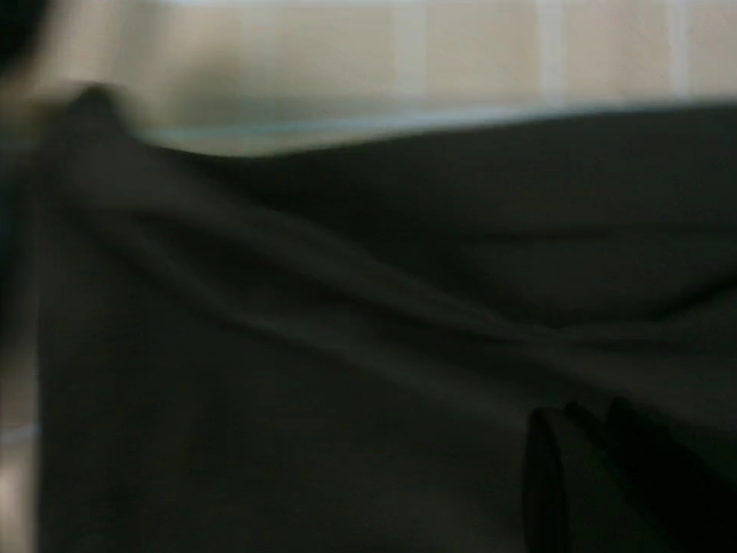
the depth at the spot at pixel x=573, y=491 (centimetres)? Digits only. -> 9.2
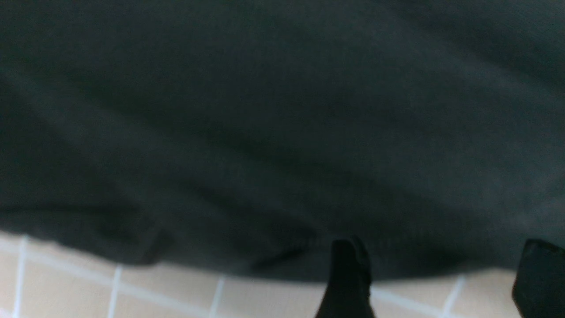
the depth at the spot at pixel x=194, y=199 (centimetres)? Digits only. -> 16.6
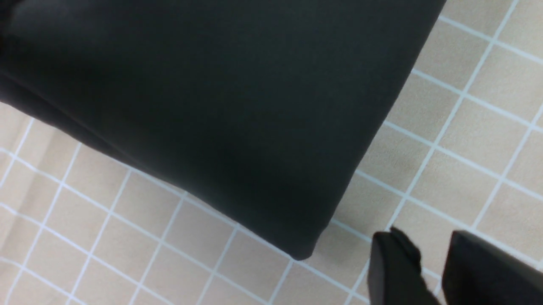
the depth at the spot at pixel x=471, y=120 (centimetres)? Digits only. -> 25.0
